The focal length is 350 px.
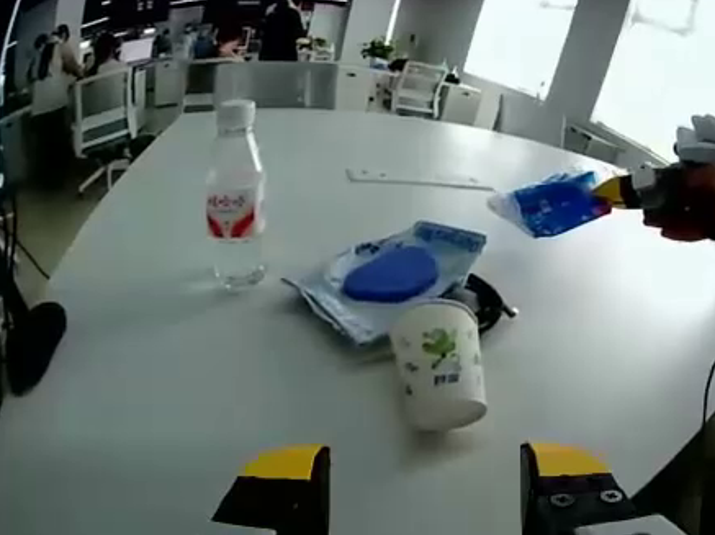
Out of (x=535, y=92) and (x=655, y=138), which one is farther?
(x=535, y=92)

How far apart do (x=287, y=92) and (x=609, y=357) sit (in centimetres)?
114.2

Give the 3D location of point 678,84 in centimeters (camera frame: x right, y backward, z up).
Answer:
(225.6, -145.5, 150.2)

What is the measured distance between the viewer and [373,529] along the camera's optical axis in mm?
164

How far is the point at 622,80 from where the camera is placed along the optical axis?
1.925m

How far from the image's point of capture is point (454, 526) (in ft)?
0.543

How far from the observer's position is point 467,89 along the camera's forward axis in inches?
122.87

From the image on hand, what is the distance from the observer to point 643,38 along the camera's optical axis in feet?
5.265

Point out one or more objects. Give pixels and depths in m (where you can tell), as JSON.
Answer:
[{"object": "water bottle", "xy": [236, 198]}, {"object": "blue-lidded wipes pack", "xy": [391, 275], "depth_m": 0.339}, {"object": "flat ruler-like strip", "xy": [419, 179], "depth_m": 0.617}, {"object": "paper cup", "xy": [439, 362], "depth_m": 0.212}]

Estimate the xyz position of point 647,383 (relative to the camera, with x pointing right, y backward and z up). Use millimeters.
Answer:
(311, -263, -124)

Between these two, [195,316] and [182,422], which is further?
[195,316]

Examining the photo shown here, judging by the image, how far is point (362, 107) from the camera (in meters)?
3.159

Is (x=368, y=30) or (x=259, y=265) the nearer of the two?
(x=259, y=265)

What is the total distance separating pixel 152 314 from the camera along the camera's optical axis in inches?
11.24

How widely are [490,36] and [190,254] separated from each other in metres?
4.541

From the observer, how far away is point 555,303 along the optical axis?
1.187 ft

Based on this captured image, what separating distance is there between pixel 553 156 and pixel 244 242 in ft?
4.025

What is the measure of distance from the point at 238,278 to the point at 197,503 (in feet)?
0.662
